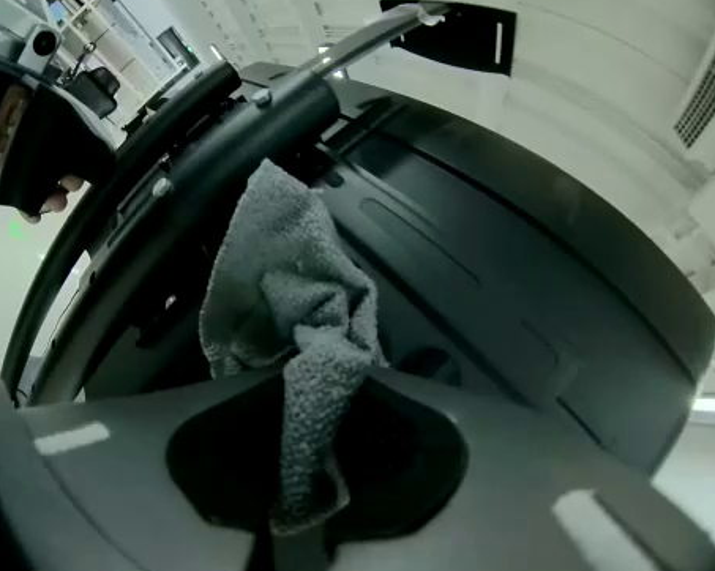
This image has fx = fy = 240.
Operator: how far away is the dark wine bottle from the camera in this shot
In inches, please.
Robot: No dark wine bottle in view, so I can't say.
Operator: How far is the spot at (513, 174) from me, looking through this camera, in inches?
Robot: about 8.9in
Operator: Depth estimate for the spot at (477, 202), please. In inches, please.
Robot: about 8.5in
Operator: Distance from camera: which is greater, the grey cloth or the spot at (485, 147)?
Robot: the spot at (485, 147)
